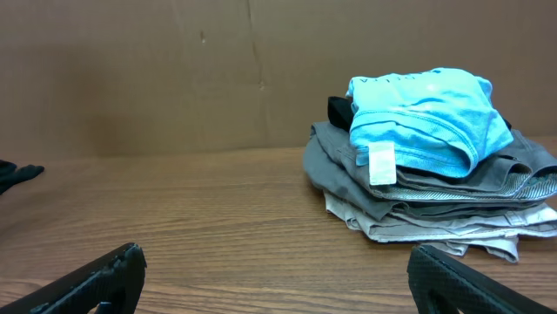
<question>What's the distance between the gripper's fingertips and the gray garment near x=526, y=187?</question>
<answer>Distance is 0.344 m.</answer>
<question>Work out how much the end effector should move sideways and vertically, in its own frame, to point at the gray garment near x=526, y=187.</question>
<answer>It's 0.272 m right and 0.087 m down in the gripper's frame.</answer>
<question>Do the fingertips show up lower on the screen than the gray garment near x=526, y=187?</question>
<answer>Yes.</answer>
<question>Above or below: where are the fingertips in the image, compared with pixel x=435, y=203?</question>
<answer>In the image, the fingertips are below pixel x=435, y=203.</answer>
